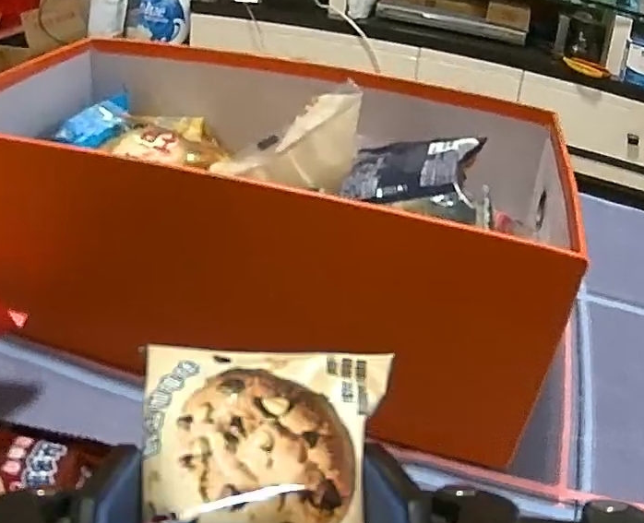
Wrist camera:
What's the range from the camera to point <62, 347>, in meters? 0.299 m
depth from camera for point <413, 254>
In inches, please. 9.1 in
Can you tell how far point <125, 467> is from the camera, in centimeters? 11.6 cm
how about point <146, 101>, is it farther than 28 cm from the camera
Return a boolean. true
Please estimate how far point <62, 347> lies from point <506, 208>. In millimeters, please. 256 mm
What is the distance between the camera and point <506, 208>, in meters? 0.393 m
